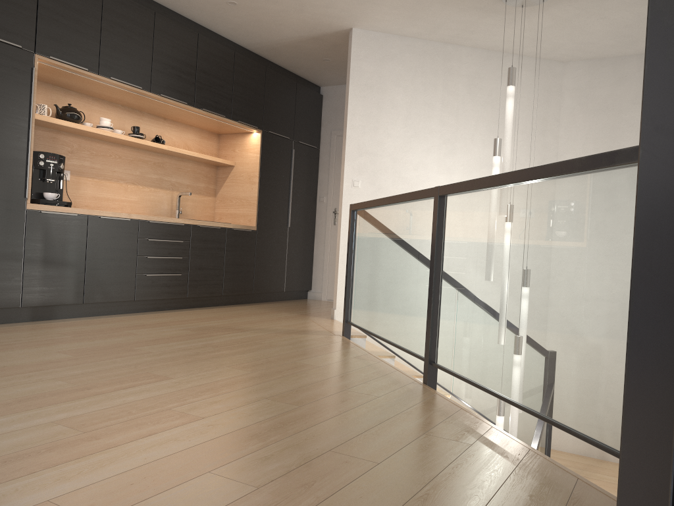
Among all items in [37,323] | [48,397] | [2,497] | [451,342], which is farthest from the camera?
[37,323]

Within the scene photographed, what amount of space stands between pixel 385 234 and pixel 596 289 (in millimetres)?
1974

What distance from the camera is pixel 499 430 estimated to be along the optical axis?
223 cm

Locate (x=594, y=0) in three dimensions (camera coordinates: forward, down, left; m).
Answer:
(4.53, -1.96, -2.00)

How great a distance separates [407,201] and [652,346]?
286 cm

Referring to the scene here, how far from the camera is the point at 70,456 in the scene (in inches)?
67.8

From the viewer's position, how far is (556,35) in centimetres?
528

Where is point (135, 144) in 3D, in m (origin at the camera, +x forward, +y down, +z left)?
(5.42, -1.01, 1.87)

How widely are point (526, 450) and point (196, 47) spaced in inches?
186

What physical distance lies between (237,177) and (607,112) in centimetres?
388

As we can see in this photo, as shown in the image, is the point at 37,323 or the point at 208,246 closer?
the point at 37,323

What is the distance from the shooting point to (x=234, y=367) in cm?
307

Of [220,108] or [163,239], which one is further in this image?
[220,108]

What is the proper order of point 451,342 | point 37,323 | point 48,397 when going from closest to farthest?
point 48,397 < point 451,342 < point 37,323

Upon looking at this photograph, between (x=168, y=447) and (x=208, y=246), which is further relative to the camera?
(x=208, y=246)

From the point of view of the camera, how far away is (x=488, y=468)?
71.7 inches

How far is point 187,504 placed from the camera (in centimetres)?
145

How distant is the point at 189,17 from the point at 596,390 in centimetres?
490

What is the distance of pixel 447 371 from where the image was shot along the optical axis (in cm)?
275

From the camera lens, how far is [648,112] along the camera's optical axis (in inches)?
22.0

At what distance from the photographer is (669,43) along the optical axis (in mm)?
539

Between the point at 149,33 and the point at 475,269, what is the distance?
149 inches

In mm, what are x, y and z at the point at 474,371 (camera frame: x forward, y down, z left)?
(2527, 512, -594)
